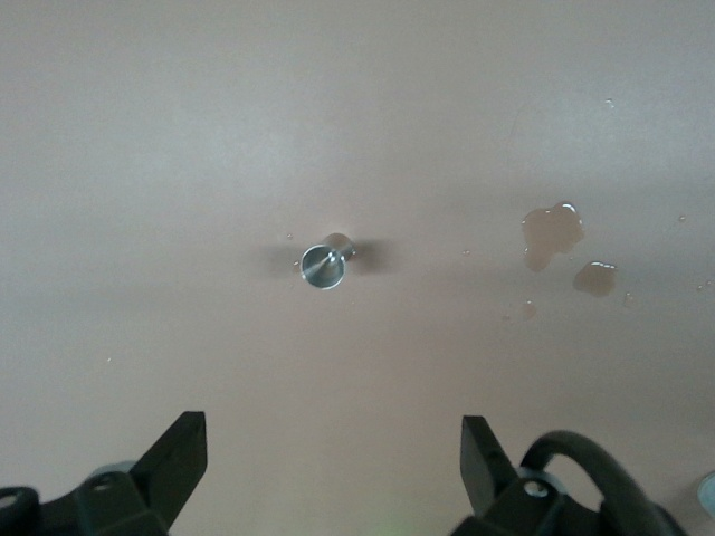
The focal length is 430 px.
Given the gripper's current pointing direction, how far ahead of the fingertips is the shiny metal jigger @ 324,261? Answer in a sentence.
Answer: Only counting the approach direction, the shiny metal jigger @ 324,261 is forward of the fingertip plane by 31.1 centimeters.
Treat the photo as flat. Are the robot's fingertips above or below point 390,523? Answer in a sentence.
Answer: The robot's fingertips appear above point 390,523 in the photo.
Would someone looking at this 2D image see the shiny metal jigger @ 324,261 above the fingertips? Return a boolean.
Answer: True.
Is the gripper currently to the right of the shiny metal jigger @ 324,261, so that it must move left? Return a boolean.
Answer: true
